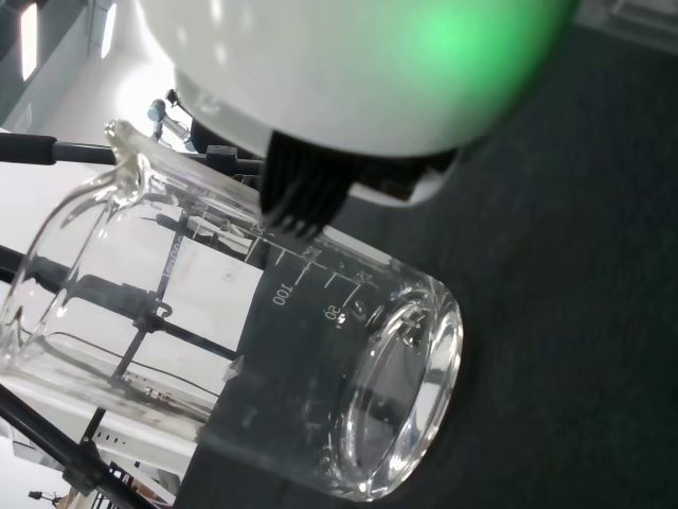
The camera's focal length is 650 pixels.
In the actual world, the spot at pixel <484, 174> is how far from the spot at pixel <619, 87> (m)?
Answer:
0.055
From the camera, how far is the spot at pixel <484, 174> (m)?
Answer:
0.199
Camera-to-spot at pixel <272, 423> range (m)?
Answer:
0.157
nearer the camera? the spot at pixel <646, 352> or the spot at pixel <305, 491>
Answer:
spot at pixel <646, 352>
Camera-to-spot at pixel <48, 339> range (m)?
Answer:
0.138
